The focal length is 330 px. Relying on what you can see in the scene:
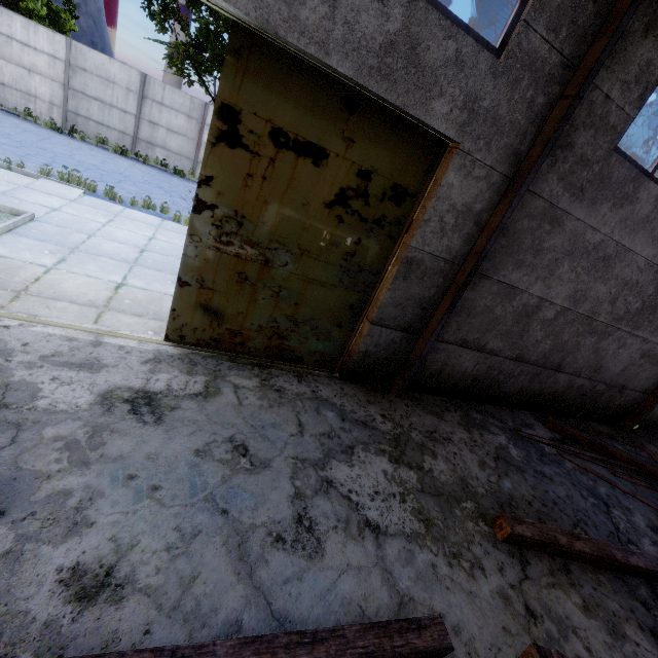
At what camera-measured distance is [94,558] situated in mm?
2361

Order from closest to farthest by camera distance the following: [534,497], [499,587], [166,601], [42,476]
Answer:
1. [166,601]
2. [42,476]
3. [499,587]
4. [534,497]

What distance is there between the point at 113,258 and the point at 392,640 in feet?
24.1

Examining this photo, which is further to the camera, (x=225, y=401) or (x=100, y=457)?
(x=225, y=401)

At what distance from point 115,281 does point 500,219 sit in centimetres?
642

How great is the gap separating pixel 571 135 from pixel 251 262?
4.74 metres

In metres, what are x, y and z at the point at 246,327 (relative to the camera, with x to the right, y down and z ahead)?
(-1.25, -0.02, 4.98)

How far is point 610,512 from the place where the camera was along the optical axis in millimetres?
5441

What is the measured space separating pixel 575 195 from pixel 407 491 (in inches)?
199

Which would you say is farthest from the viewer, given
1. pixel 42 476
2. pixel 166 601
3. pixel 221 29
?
pixel 221 29

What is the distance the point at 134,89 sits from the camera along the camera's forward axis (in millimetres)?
15695

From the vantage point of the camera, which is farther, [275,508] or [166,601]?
[275,508]

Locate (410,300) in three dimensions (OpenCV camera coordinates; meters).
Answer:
(1.31, -0.45, 5.26)

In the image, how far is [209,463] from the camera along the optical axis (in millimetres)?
3375

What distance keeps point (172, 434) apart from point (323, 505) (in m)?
1.77

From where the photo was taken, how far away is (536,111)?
4250 millimetres

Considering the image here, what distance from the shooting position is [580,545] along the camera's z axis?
4129mm

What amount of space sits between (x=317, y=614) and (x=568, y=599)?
3012mm

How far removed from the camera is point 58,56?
47.5ft

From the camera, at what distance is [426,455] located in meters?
4.85

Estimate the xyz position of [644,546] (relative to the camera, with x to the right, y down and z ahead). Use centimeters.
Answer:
(479, 330, 500)

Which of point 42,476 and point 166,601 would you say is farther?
point 42,476

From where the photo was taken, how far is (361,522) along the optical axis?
3461 millimetres
